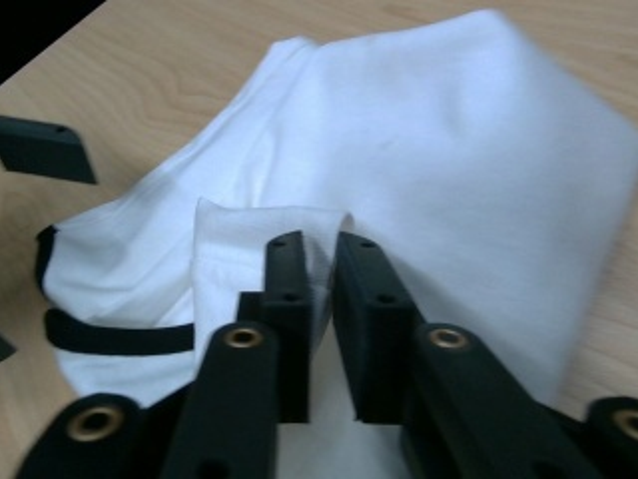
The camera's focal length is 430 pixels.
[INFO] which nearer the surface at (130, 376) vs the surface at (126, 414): surface at (126, 414)
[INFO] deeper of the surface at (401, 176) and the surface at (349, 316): surface at (401, 176)
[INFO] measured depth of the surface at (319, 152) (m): 0.149
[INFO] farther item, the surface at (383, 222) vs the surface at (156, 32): surface at (156, 32)
